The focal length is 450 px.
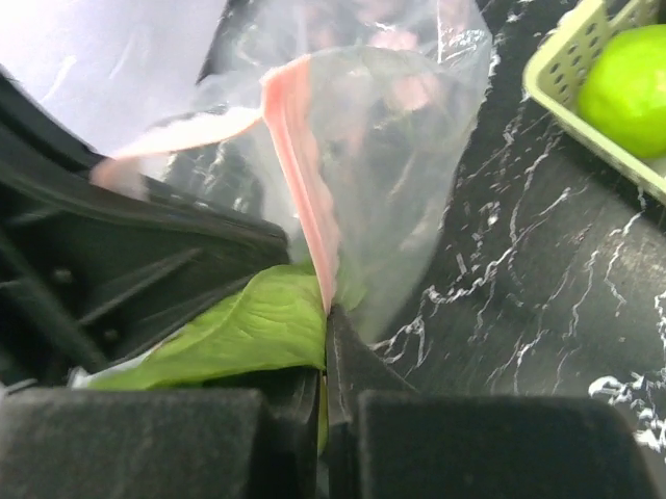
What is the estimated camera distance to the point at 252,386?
0.263 feet

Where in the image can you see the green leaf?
[232, 332]

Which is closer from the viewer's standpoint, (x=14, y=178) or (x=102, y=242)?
(x=14, y=178)

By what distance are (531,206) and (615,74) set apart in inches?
4.53

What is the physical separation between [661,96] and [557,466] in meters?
0.30

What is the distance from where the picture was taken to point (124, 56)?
56.1 centimetres

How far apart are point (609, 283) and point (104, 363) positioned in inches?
12.82

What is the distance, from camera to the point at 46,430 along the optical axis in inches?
1.24

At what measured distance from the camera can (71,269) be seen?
14.7 centimetres

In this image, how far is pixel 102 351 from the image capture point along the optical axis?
15.6 cm

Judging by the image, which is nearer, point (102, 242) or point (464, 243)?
point (102, 242)

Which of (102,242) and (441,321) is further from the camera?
(441,321)

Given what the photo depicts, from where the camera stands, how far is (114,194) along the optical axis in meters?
0.15

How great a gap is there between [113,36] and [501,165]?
0.48 metres

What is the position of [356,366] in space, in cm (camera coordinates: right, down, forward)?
(0.5, 2.3, 9.0)

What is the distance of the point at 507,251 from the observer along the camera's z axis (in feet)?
1.20

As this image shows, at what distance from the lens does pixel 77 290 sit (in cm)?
15.0

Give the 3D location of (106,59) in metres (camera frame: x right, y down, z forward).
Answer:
(-0.277, -0.232, 0.547)
